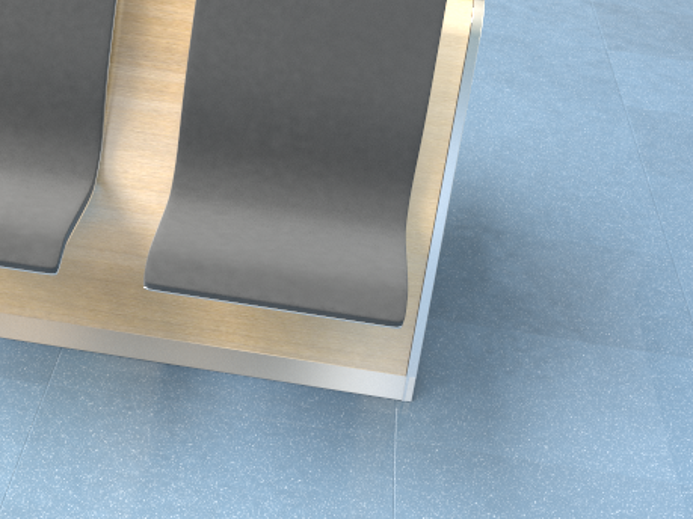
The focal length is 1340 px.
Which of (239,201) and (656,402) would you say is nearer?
(239,201)

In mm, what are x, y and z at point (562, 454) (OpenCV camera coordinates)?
(453, 413, 2853)

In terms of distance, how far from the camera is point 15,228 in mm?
2497

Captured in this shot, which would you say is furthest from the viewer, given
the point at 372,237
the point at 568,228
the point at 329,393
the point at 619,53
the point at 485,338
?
the point at 619,53

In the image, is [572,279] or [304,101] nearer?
[304,101]

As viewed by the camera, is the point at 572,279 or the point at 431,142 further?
the point at 572,279

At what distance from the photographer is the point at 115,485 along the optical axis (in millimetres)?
2534

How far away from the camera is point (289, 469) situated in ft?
8.73

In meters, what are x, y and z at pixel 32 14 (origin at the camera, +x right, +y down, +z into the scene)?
(-0.63, -0.49, 2.69)

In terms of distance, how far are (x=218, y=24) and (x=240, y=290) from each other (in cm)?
58

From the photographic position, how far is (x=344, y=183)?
2.80 m

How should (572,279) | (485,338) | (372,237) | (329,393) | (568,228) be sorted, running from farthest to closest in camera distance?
(568,228)
(572,279)
(485,338)
(329,393)
(372,237)

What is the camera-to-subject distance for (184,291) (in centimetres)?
248

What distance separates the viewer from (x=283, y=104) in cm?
274

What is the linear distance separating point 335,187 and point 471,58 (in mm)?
378

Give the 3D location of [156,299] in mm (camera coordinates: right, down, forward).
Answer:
(-411, 86, 2877)

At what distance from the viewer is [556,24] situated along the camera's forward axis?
16.8ft

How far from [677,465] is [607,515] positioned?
263mm

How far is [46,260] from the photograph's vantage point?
8.07 ft

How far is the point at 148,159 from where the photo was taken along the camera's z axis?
282cm

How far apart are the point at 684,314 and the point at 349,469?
1152 mm

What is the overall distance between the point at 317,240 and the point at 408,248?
0.27 metres

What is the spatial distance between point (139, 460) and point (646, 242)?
1719mm
